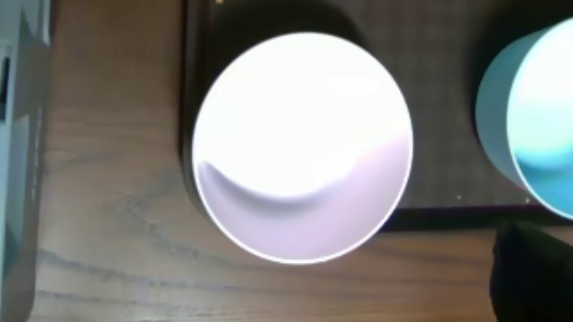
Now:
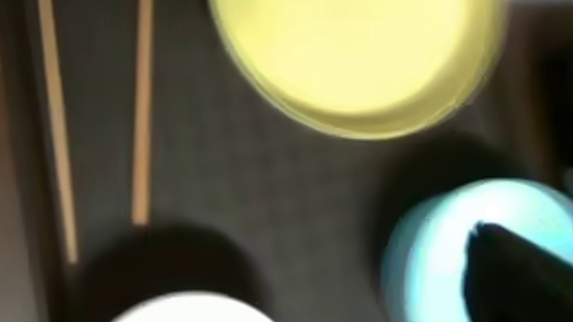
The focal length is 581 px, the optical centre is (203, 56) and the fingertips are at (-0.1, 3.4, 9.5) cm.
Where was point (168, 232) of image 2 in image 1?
out of view
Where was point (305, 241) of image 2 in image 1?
[416, 41]
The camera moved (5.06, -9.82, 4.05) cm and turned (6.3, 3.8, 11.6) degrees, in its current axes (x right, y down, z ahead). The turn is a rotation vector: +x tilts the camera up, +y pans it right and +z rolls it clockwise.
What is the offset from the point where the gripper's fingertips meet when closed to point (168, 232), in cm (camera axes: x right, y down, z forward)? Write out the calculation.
In image 1: out of view, so can't triangulate
Depth ~ 31.1 cm
Right of the camera = (x - centre x) * depth / focal length = (168 - 203) * 31.1 / 581 = -1.9 cm
Down from the camera = (y - centre y) * depth / focal length = (232 - 56) * 31.1 / 581 = 9.4 cm
From the fingertips = (right, down, depth) - fingertips = (-1.9, 9.4, 31.1) - (-0.1, 3.4, 9.5) = (-1.8, 6.0, 21.6) cm
Between the fingers? no
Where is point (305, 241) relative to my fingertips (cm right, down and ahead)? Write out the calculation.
In image 1: (416, 41)
Lens distortion: small
With the camera's turn undone = (416, 41) rotated by (-6.3, -3.8, -11.6) degrees = (373, 66)
Disparity in y = 66 - 241 = -175 px
Pixels from centre = 66 - 56 = 10 px
Depth = (focal length * move down - pixels from centre * move ahead) / disparity = (581 * (-9.82) - 10 * 4.05) / (-175) = (-5705.42 - 40.5) / (-175) = -5745.92 / (-175) = 32.8 cm
Right of the camera = (x - centre x) * depth / focal length = (305 - 203) * 32.8 / 581 = 5.8 cm
Down from the camera = (y - centre y) * depth / focal length = (241 - 56) * 32.8 / 581 = 10.4 cm
From the fingertips = (right, down, depth) - fingertips = (5.8, 10.4, 32.8) - (-0.1, 3.4, 9.5) = (5.9, 7.0, 23.3) cm
Between the fingers? no
